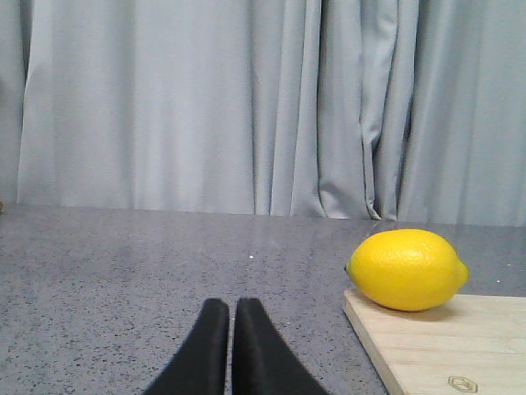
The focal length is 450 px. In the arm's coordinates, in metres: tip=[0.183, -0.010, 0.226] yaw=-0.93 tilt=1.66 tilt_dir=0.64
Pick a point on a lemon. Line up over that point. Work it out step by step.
Lemon: at (408, 269)
Where the gripper would land: below the picture
Error right in the picture ≈ 0.145 m
Error up in the picture ≈ 0.218 m
Picture right, in the arm's axes = (cos(yaw), sin(yaw)) = (cos(-0.93), sin(-0.93)) = (0.598, -0.802)
Picture up, in the arm's axes = (-sin(yaw), cos(yaw)) = (0.802, 0.598)
Move = error right × picture right + error up × picture up = 0.145 × (0.598, -0.802) + 0.218 × (0.802, 0.598) = (0.262, 0.014) m
Goal = tip + move = (0.183, -0.010) + (0.262, 0.014) = (0.445, 0.004) m
Length of the move = √(0.262² + 0.014²) = 0.262 m
Lined up before the move (within 0.02 m)? 0.262 ≥ 0.02, so no
